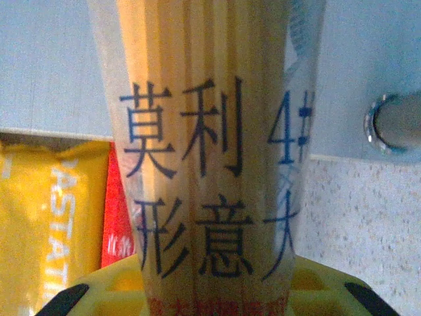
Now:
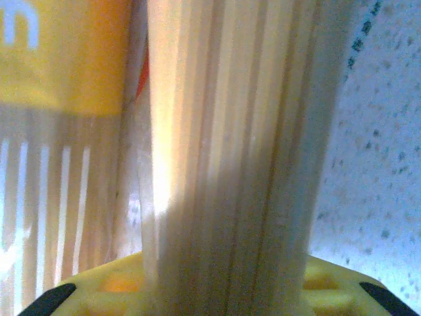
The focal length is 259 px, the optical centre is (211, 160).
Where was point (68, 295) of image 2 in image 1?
on the gripper
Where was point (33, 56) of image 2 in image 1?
out of view
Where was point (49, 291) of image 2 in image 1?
on the gripper
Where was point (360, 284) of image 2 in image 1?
on the gripper
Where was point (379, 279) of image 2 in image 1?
on the gripper
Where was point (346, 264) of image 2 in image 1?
on the gripper
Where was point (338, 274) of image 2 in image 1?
on the gripper
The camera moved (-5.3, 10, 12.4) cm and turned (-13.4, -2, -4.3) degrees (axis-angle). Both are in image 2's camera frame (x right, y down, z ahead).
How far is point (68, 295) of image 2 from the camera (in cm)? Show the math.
In image 1: it moves with the camera, so can't triangulate
Depth by eye ≈ 6.8 cm
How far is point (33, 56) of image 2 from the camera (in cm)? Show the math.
In image 1: out of view, so can't triangulate
Depth by eye ≈ 6.9 cm
